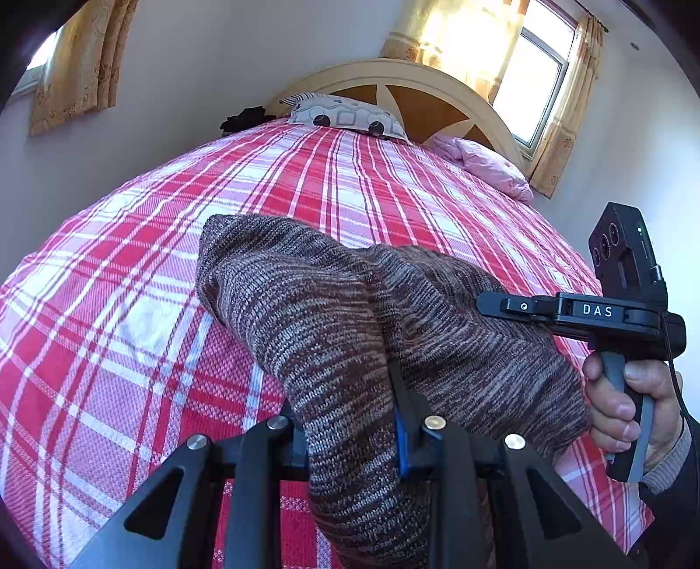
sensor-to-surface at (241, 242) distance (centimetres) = 14
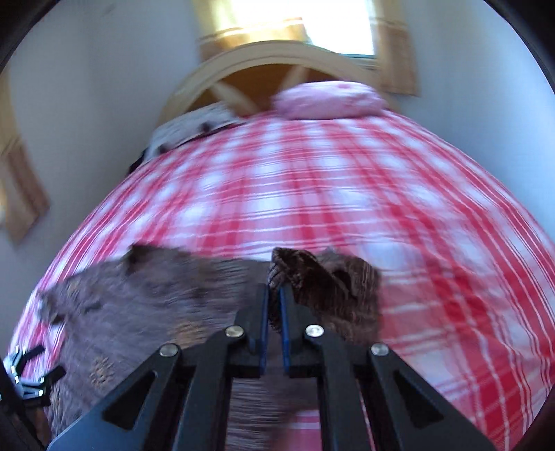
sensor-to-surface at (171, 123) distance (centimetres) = 101
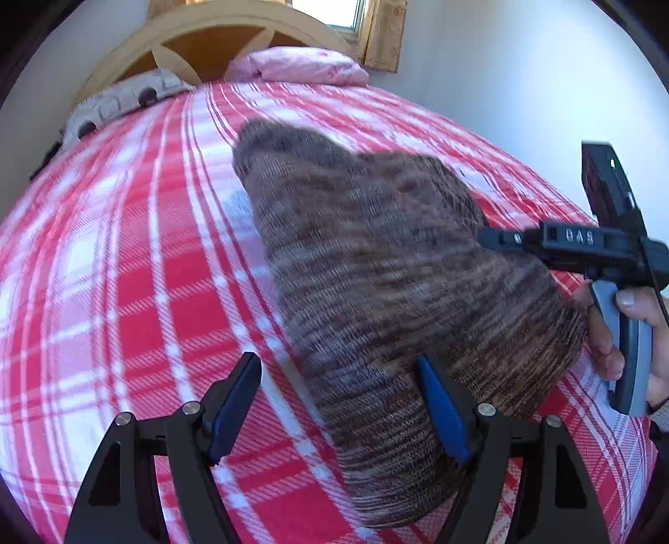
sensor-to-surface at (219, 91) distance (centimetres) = 63
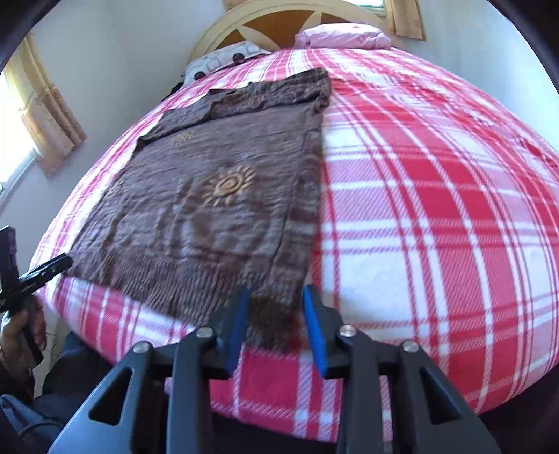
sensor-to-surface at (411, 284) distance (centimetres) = 11
